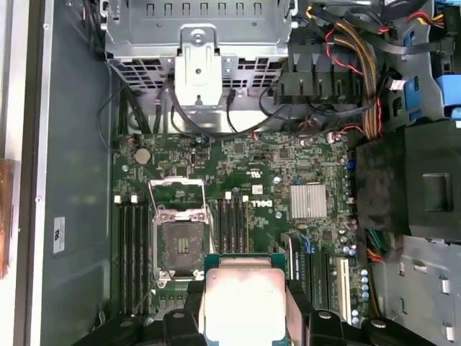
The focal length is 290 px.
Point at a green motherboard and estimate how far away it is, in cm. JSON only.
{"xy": [274, 192], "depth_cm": 36.6}
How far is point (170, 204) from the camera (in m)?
0.363
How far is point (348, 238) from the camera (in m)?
0.362
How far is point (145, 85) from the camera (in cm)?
37.0
